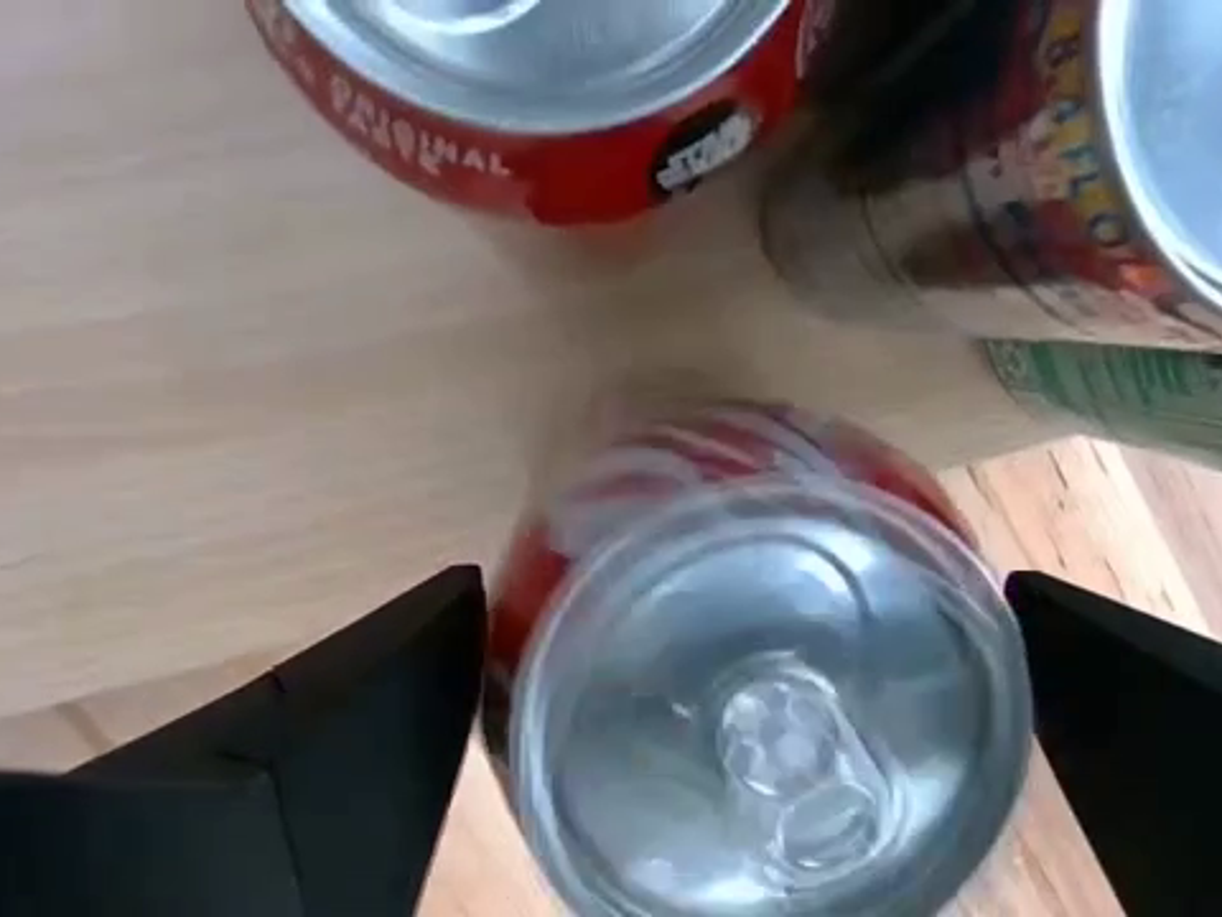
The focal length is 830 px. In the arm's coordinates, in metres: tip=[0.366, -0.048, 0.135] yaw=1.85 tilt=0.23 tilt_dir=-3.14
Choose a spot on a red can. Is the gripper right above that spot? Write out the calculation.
Red can: pixel (762, 714)
Where the gripper would land: (766, 598)
Error right in the image: about -0.004 m
Error up in the image: about -0.003 m
Image right, in the arm's axes = (cos(yaw), sin(yaw)) = (cos(1.85), sin(1.85)) = (-0.276, 0.961)
Image up, in the arm's axes = (-sin(yaw), cos(yaw)) = (-0.961, -0.276)
Move = error right * image right + error up * image up = -0.004 * (-0.276, 0.961) + (-0.003) * (-0.961, -0.276) = (0.004, -0.003) m
Target = tip + move = (0.366, -0.048) + (0.004, -0.003) = (0.370, -0.051) m
Length of the move = sqrt(0.004^2 + (-0.003)^2) = 0.005 m
Lined up (within 0.02 m)? 0.005 < 0.02, so yes
